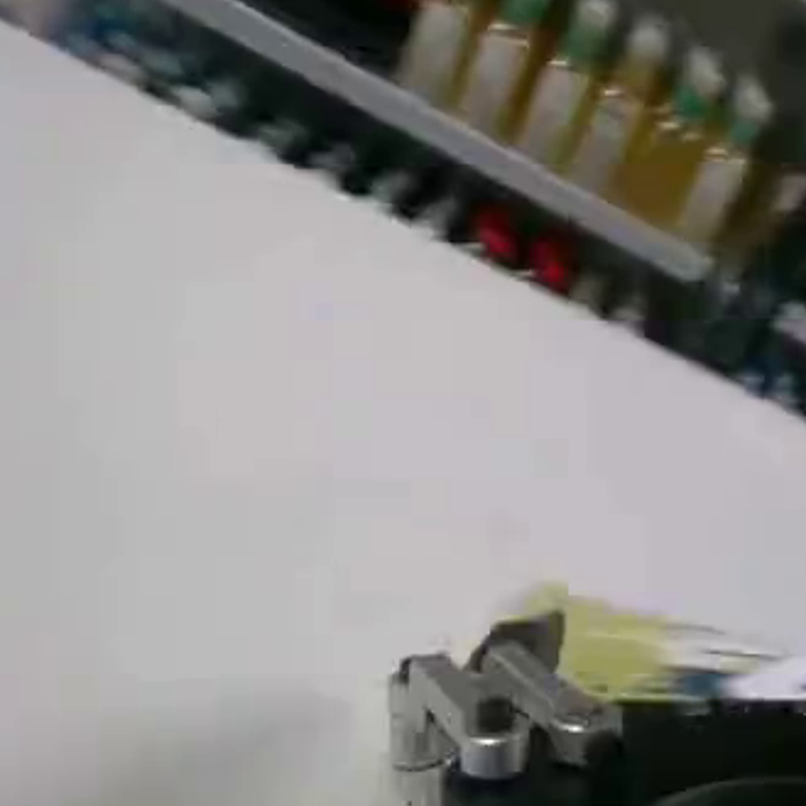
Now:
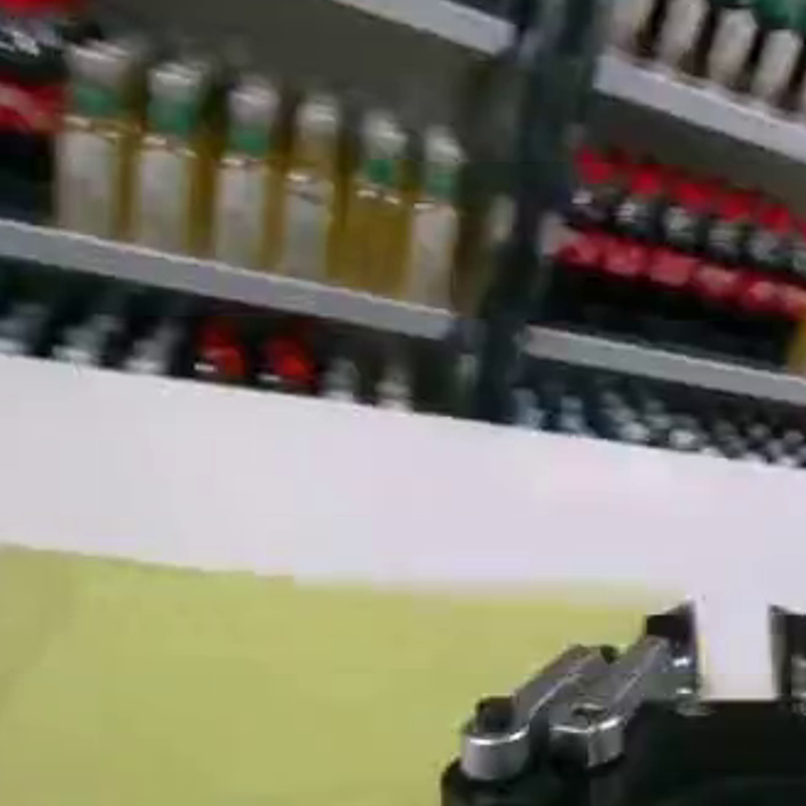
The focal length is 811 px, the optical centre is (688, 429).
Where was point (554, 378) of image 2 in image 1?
[783, 351]
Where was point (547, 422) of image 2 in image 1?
[760, 388]
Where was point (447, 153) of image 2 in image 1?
[755, 105]
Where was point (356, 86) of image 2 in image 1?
[682, 17]
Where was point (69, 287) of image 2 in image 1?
[379, 139]
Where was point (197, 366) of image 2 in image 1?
[469, 242]
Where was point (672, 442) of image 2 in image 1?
out of view
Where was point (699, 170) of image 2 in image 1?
out of view
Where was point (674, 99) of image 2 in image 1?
out of view
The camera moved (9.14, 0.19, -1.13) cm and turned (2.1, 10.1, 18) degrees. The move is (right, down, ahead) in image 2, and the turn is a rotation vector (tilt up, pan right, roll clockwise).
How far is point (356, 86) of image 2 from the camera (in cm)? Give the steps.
Match in image 1: (682, 17)
Lens distortion: small
With the camera's turn undone = (682, 17) rotated by (-2.1, -10.1, -18) degrees = (416, 86)
Disparity in x = 416 - 356 = 60 px
Pixels from centre = 416 - 688 = -272 px
Depth = (focal length * move right - pixels from centre * move ahead) / disparity = (811 * 9.14 - (-272) * (-1.13)) / 60 = (7412.54 - 307.36) / 60 = 7105.18 / 60 = 118.4 cm
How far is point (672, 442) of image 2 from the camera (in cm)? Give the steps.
Match in image 1: out of view, so can't triangulate
Depth: about 128.0 cm
